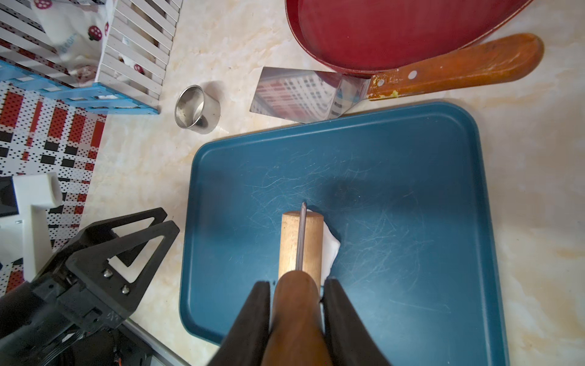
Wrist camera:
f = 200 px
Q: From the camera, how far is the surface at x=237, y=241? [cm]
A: roughly 29.4 centimeters
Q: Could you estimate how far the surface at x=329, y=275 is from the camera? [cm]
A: roughly 23.4 centimeters
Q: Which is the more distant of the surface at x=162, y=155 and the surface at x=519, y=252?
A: the surface at x=162, y=155
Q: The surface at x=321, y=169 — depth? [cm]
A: roughly 25.8 centimeters
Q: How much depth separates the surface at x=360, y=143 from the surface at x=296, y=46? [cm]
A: roughly 6.7 centimeters
